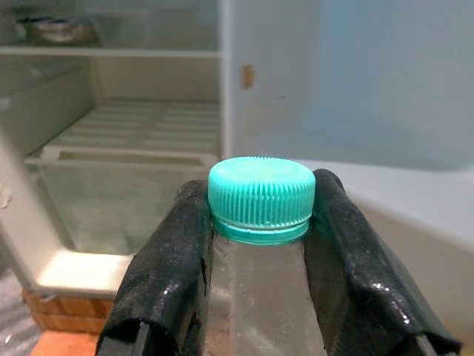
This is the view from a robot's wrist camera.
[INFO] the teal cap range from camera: 7 centimeters
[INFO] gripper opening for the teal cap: 3 centimeters
